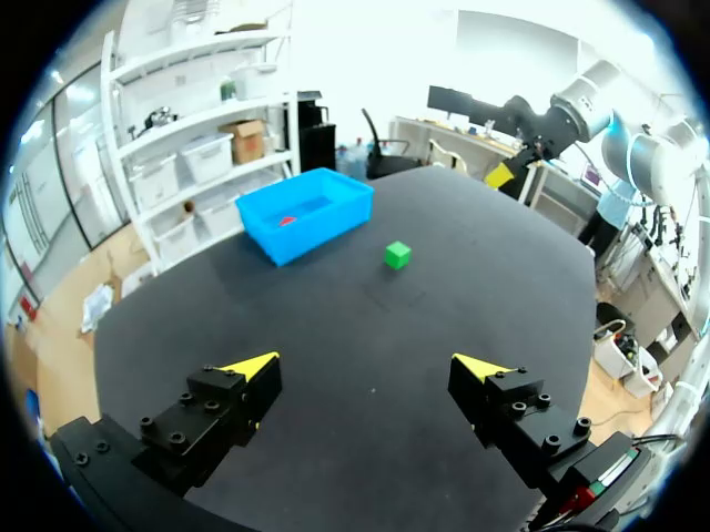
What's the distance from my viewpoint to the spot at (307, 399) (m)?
~0.226 m
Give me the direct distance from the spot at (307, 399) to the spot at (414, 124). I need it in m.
~3.070 m
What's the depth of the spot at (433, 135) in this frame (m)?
~2.569 m
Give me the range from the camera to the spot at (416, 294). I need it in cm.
~34.6 cm
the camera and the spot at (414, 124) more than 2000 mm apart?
Yes
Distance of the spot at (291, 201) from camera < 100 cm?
Yes
